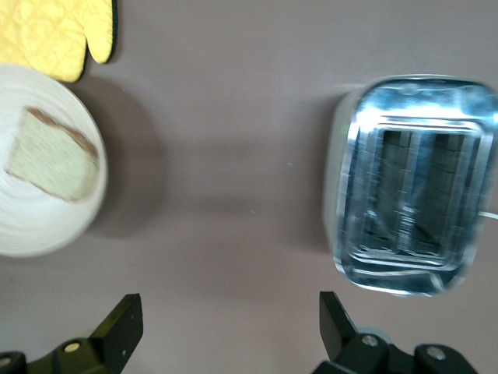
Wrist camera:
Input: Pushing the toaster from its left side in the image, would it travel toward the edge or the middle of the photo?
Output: The edge
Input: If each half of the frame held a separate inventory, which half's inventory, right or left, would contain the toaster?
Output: Right
